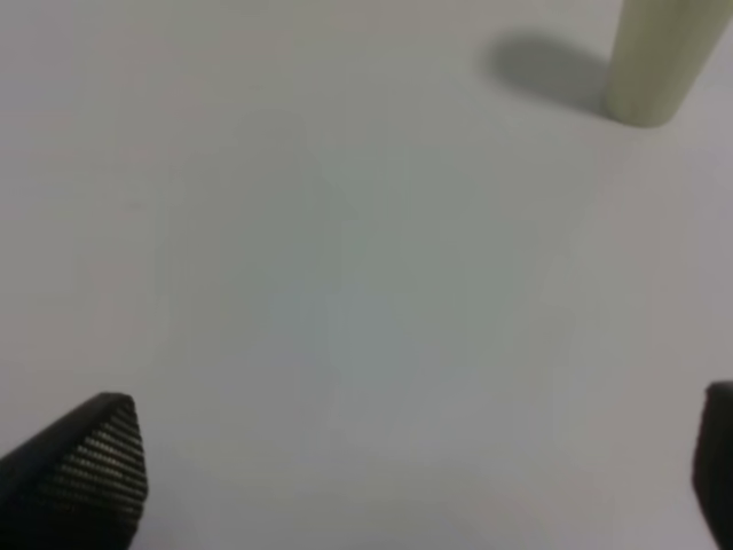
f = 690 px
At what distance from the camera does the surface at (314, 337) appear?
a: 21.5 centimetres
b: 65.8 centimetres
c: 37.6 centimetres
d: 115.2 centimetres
c
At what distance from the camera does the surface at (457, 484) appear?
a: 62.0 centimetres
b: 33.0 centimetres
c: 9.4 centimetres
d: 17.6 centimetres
b
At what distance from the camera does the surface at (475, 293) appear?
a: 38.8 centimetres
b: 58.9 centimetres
a
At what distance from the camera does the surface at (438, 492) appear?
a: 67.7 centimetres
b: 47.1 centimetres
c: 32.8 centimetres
c
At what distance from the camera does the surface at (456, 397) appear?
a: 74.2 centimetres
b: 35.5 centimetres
b
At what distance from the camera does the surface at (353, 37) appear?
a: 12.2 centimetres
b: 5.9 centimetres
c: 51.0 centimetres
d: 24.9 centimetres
c
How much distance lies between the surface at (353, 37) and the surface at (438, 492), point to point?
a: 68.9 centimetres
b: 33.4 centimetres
b
